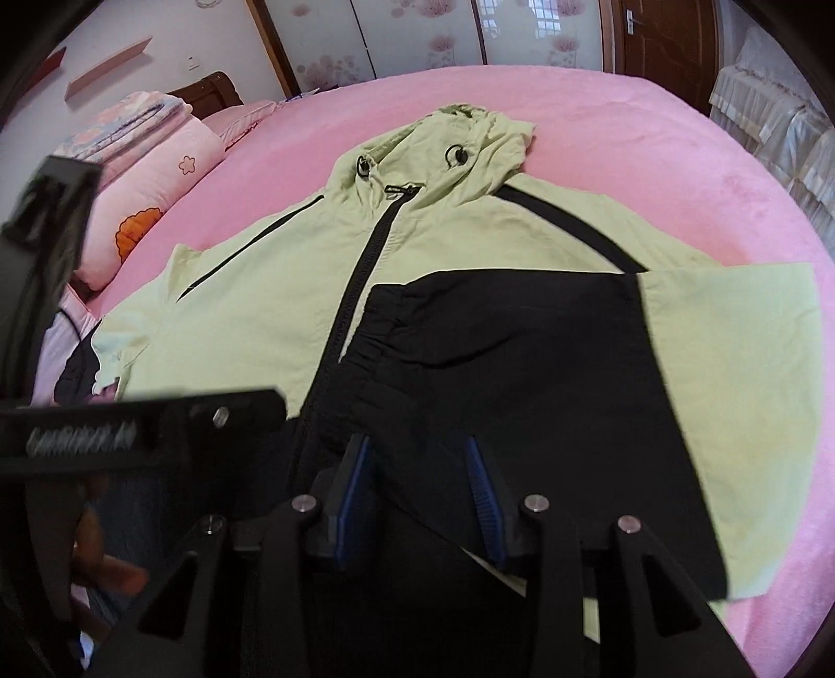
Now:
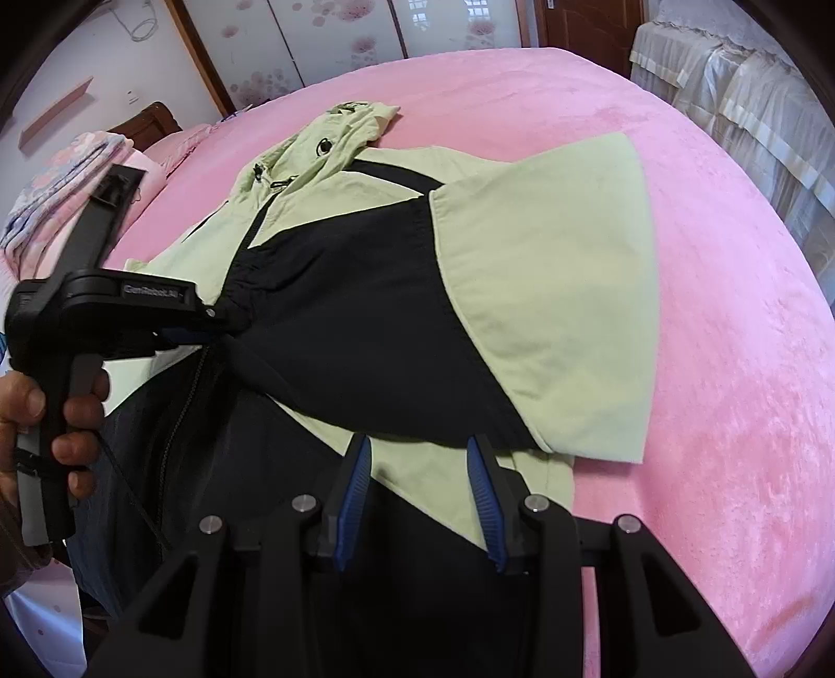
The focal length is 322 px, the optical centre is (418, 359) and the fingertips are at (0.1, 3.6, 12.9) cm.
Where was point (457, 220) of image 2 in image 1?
[673, 325]
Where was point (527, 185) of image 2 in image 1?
[736, 303]
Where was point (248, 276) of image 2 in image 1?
[391, 337]
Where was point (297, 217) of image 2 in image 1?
[438, 246]
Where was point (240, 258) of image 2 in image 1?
[373, 300]
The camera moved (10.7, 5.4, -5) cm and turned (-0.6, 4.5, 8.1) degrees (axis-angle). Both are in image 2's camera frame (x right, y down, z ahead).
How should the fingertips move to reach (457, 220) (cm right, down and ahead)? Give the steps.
Same point in image 1: (673, 325)
Lens distortion: too large to triangulate
Depth by eye ≈ 21.1 cm
Right of the camera ≈ 2.8 cm
Down from the camera ≈ -9.8 cm
From the fingertips = (right, down, depth) - fingertips = (2.8, -9.8, 21.1) - (0.1, 3.6, 12.9) = (2.7, -13.4, 8.2) cm
If I closed now, would that point be between the fingertips? no
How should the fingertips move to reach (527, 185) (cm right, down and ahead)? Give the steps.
Same point in image 1: (736, 303)
Lens distortion: too large to triangulate
Depth by eye ≈ 18.9 cm
Right of the camera ≈ 7.5 cm
Down from the camera ≈ -11.9 cm
From the fingertips = (right, down, depth) - fingertips = (7.5, -11.9, 18.9) - (0.1, 3.6, 12.9) = (7.4, -15.5, 6.0) cm
If I closed now, would that point be between the fingertips? no
